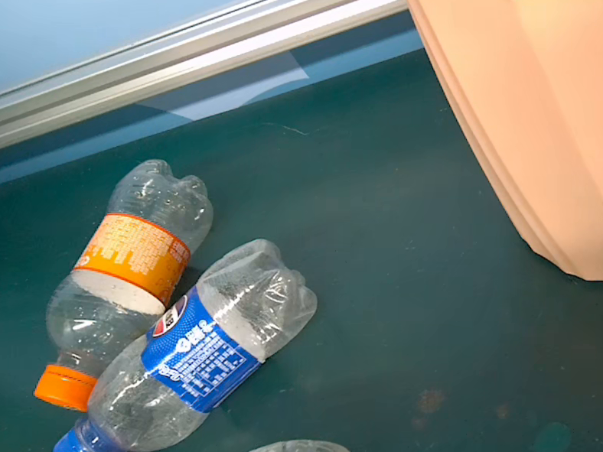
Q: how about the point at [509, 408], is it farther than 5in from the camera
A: yep
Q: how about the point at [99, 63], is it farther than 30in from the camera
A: nope
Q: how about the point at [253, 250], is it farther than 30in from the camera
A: nope
